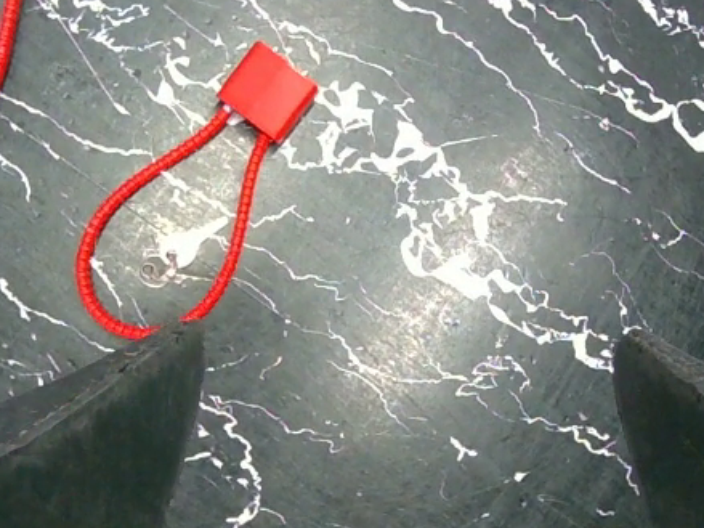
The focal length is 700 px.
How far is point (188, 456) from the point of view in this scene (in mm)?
314

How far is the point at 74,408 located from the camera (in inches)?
3.93

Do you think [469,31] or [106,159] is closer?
[106,159]

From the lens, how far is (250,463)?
1.048 feet

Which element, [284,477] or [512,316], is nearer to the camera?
[284,477]

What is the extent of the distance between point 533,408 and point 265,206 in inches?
6.55

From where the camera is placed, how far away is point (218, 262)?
0.32 meters

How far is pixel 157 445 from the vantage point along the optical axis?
12.9 centimetres

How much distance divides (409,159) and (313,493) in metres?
0.16

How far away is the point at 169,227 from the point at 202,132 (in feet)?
0.14

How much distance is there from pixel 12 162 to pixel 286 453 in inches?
6.75

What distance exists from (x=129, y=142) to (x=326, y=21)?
105 millimetres

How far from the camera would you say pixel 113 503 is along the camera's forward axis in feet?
0.36

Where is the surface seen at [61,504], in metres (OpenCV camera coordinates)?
(-0.038, 0.032, 0.095)

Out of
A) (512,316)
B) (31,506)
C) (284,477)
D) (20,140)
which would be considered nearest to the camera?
(31,506)

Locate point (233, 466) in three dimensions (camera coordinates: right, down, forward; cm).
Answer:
(-5.3, 9.1, 31.8)

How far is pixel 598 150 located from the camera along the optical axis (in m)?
0.35

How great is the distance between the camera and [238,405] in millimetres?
318

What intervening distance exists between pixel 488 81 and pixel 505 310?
0.12 m

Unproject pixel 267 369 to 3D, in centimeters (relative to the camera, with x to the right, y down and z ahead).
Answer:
(-3.8, 4.8, 32.1)

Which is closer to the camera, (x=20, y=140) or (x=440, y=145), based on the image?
(x=20, y=140)

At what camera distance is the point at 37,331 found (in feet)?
0.99

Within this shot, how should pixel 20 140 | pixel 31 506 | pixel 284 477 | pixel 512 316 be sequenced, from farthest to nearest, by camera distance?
pixel 512 316 > pixel 284 477 > pixel 20 140 > pixel 31 506
